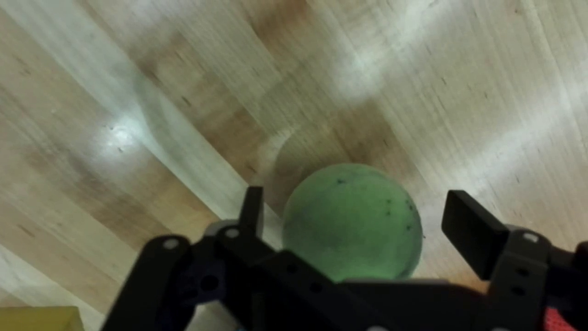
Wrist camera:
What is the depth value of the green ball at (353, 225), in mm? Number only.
136
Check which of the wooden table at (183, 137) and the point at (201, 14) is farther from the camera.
wooden table at (183, 137)
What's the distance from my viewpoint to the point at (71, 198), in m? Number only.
0.185
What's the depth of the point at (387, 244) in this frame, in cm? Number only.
13.7
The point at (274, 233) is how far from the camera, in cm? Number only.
20.2
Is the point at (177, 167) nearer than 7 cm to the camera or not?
no
